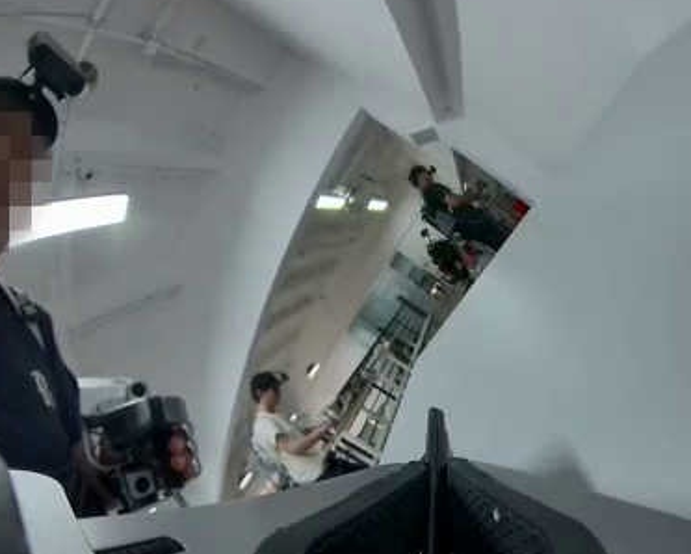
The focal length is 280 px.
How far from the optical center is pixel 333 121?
211.3cm

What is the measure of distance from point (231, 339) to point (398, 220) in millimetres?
2835

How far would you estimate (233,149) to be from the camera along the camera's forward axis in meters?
2.452

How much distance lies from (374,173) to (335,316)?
94.32 inches

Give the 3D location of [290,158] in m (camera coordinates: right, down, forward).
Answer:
(-0.458, -0.937, 2.285)

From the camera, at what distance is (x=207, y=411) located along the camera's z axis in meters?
3.255

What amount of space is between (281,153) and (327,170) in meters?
0.416

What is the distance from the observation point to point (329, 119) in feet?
6.953

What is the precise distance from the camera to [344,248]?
4.610 m

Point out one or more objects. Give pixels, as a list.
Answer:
- calculator (430, 493)

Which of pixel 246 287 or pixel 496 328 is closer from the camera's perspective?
pixel 496 328

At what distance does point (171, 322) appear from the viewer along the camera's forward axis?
3091mm

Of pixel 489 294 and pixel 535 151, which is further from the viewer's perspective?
pixel 535 151

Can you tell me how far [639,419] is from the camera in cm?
6.5

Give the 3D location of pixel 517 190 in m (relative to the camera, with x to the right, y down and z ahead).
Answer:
(1.116, -0.631, 1.651)

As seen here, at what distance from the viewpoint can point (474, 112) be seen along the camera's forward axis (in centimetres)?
146.1

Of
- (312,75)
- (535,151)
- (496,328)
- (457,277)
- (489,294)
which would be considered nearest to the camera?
(496,328)

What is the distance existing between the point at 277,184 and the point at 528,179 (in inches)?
74.12
